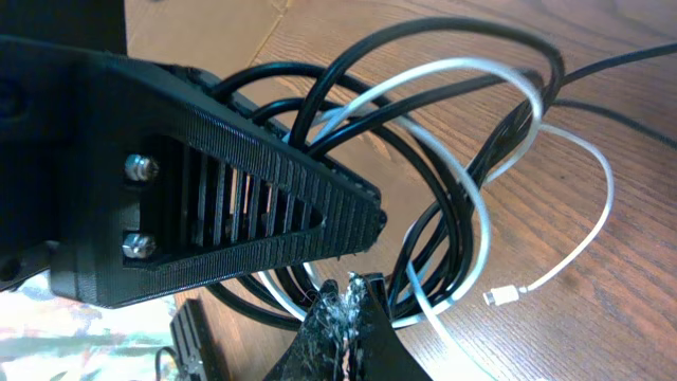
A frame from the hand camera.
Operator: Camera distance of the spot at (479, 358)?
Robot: The camera sees the spot at (479, 358) at a depth of 29.1 cm.
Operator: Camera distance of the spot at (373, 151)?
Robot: The camera sees the spot at (373, 151) at a depth of 45.1 cm.
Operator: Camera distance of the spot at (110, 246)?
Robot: The camera sees the spot at (110, 246) at a depth of 8.8 cm.
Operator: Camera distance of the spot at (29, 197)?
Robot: The camera sees the spot at (29, 197) at a depth of 8.1 cm.
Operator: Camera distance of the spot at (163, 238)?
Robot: The camera sees the spot at (163, 238) at a depth of 9.4 cm.
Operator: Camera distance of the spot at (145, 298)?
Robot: The camera sees the spot at (145, 298) at a depth of 9.3 cm.
